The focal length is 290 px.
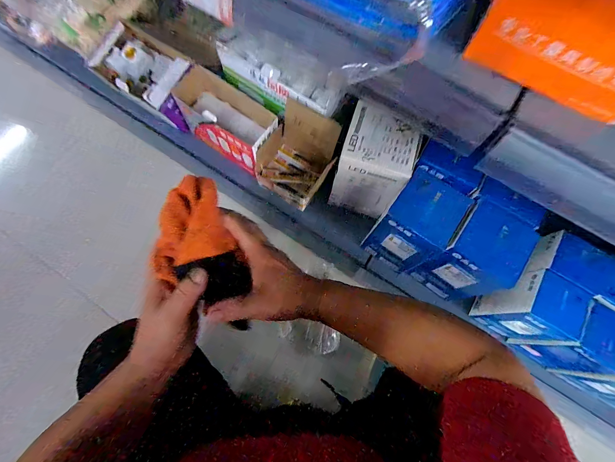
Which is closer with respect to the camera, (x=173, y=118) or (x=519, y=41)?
(x=519, y=41)

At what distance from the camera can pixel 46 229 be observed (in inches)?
18.94

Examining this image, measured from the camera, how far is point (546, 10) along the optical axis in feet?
0.667

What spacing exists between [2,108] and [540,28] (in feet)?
2.121

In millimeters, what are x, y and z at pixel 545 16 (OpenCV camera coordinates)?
(167, -150, 206)

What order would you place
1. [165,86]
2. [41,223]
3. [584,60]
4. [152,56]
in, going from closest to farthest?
[584,60], [41,223], [165,86], [152,56]

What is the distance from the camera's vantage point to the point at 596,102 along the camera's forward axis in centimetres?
23.3

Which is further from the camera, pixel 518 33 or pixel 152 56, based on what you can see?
pixel 152 56

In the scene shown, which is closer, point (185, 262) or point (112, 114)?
point (185, 262)

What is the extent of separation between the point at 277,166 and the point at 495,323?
559 millimetres

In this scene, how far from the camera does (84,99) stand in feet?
1.958

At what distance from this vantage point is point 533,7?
0.206m

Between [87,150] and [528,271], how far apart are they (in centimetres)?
91.3

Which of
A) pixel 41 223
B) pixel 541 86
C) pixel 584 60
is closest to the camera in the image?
pixel 584 60

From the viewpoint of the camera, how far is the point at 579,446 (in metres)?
0.773

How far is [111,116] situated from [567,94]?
79.5cm

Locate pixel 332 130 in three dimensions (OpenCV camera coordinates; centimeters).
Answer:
(4.9, -19.7, 57.8)

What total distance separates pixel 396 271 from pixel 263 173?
36.0 cm

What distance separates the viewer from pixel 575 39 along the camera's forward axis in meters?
0.205

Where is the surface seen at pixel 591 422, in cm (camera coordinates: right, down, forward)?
(74.4, 50.0, 76.9)

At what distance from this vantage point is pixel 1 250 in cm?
41.7

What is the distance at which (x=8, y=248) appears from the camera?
42.6 cm

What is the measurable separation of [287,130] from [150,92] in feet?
0.990
